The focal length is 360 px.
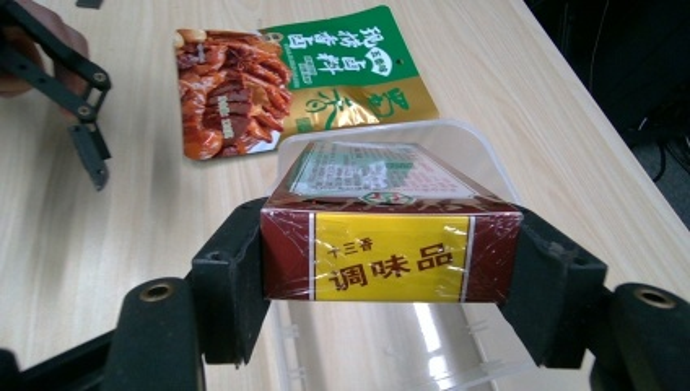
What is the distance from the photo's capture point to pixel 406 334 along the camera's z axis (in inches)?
9.67

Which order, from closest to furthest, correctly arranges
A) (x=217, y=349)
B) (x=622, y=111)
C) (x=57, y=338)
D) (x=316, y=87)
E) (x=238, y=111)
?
(x=217, y=349), (x=57, y=338), (x=238, y=111), (x=316, y=87), (x=622, y=111)

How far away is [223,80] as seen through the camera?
0.32 m

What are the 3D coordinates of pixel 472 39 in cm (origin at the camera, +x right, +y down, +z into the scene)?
(15.2, -18.4, 41.8)

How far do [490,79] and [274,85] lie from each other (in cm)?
23.6

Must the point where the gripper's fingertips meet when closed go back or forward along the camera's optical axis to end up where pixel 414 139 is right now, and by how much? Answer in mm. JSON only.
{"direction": "forward", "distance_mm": 115}

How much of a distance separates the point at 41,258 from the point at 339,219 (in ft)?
0.87

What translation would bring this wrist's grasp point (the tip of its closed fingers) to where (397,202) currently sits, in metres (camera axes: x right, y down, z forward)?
(0.004, -0.005, -0.029)

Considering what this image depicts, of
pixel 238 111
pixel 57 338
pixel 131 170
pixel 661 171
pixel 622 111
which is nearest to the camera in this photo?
pixel 57 338

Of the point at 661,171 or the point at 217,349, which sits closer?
the point at 217,349

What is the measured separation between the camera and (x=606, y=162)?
1.148 ft

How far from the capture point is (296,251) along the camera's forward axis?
79 mm

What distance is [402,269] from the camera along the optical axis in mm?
80

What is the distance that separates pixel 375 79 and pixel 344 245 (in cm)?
30.6

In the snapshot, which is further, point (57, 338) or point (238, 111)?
point (238, 111)

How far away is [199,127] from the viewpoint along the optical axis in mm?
300

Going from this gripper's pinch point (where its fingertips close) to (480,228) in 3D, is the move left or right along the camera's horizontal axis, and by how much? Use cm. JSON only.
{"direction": "right", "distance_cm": 2.1}

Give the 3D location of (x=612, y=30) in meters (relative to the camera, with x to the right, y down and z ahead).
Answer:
(0.846, -0.521, 1.108)

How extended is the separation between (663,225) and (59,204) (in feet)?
1.66

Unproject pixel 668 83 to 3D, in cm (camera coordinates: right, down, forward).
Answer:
(93.2, -32.1, 101.4)

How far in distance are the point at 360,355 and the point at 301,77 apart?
0.25m

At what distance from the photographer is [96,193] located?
268 millimetres

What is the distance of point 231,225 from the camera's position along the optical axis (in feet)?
0.26

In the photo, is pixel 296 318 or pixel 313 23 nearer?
pixel 296 318

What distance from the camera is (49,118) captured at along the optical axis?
0.29 m

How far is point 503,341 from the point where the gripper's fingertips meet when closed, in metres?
0.18

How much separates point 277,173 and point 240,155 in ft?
0.12
